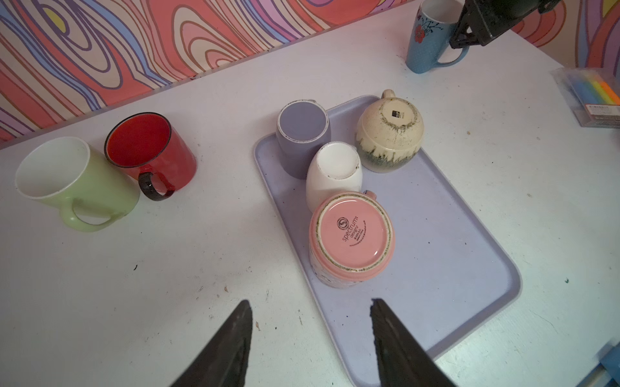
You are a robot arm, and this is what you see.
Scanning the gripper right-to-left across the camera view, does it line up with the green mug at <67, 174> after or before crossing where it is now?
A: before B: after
B
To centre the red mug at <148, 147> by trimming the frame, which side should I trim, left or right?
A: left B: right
B
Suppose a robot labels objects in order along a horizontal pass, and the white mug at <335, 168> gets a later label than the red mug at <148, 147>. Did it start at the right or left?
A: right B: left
B
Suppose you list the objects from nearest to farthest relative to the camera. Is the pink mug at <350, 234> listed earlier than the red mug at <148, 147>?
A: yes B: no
A
